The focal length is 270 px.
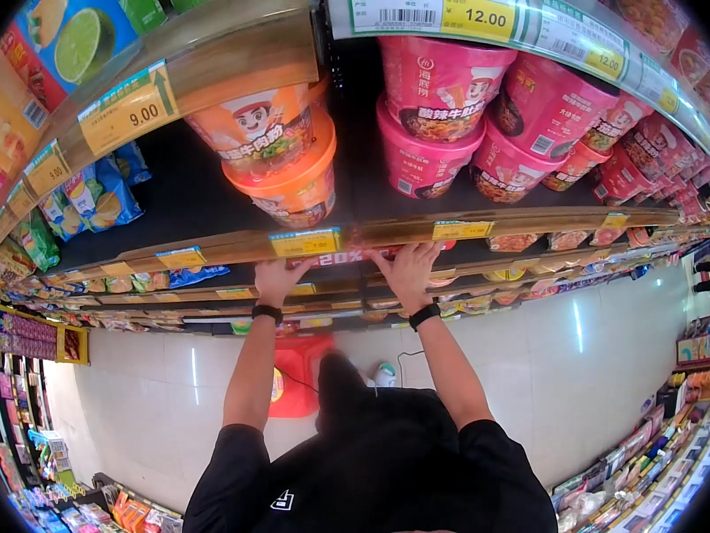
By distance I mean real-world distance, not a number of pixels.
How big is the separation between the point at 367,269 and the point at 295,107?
1.406 feet

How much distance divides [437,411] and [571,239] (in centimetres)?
52.7

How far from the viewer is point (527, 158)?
0.23 meters

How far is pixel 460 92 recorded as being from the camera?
15.9 centimetres

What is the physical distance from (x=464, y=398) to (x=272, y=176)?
16.87 inches

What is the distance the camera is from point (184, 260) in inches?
13.66

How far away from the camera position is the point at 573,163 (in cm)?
25.4

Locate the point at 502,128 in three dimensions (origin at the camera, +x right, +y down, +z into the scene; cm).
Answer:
(15.2, -14.0, 22.2)

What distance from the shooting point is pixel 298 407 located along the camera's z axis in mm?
946

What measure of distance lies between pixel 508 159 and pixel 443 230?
12.7 cm

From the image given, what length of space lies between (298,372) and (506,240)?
0.83 metres

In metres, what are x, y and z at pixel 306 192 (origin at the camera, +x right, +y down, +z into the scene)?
(-0.046, -0.070, 0.250)

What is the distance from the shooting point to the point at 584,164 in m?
0.24

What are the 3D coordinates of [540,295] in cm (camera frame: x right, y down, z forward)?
(101.3, 16.3, 123.2)

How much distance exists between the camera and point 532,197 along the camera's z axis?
0.35m

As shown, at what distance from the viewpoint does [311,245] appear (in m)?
0.34

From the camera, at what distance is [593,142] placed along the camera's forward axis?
8.15 inches

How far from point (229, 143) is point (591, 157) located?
0.41 metres
